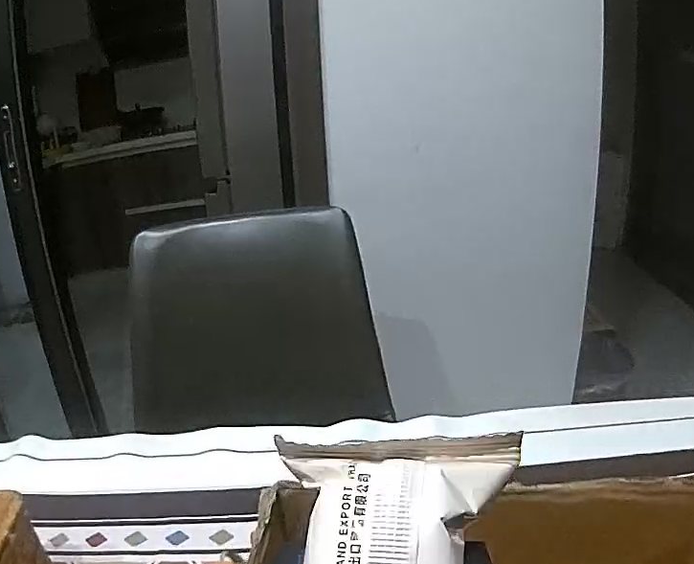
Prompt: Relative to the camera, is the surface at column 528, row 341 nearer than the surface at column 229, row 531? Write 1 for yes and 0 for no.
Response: 0

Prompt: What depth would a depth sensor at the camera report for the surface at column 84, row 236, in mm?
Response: Roughly 3265 millimetres from the viewpoint.

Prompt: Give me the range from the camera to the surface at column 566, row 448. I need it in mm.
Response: Around 498 millimetres.

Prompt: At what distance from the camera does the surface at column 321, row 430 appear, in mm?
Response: The camera is 540 millimetres from the surface at column 321, row 430.

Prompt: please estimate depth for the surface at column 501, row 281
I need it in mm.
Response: About 1329 millimetres.

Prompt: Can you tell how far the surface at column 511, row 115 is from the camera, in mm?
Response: Depth: 1195 millimetres.

